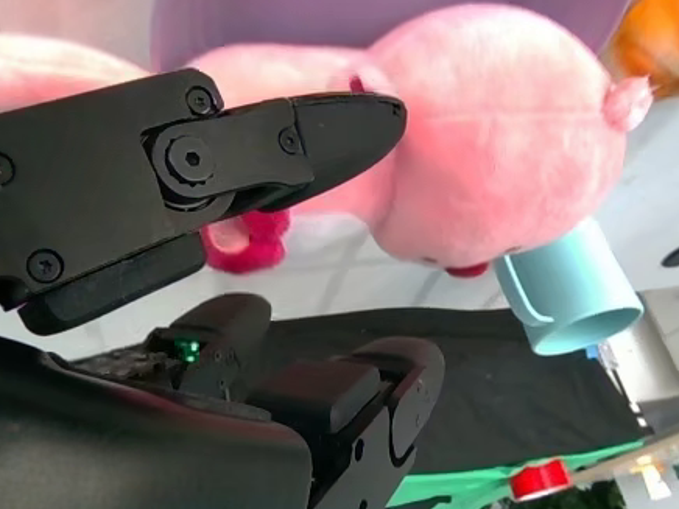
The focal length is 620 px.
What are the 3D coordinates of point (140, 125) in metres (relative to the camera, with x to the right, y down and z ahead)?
(-0.028, -0.018, 0.087)

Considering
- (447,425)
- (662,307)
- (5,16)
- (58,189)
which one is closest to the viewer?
(58,189)

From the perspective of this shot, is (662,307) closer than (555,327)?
No

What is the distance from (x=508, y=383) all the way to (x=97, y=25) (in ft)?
2.65

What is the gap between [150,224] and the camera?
8.7cm

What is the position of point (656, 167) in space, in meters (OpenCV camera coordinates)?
(0.225, -0.062, 0.444)

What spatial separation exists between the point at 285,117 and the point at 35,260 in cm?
4.7

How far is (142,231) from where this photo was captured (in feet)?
0.28

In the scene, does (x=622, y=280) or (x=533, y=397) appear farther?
(x=533, y=397)

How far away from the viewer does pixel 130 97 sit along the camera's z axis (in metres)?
0.09

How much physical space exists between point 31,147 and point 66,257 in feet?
0.05

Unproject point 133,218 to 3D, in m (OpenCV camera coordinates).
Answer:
(-0.029, -0.005, 0.085)

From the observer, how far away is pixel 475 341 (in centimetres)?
91.4

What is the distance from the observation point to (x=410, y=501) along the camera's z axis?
0.97 meters

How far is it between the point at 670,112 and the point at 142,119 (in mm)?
388

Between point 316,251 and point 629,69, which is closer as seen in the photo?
point 629,69

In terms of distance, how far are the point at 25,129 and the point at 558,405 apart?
96.8 centimetres

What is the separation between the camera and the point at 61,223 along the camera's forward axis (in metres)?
0.08

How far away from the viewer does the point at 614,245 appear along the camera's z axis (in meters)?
0.54

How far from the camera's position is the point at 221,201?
0.321 feet

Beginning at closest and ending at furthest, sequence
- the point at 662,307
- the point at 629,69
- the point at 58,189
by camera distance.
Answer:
the point at 58,189 → the point at 629,69 → the point at 662,307

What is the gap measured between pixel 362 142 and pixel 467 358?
0.82 m

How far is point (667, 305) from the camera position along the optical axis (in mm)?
1743
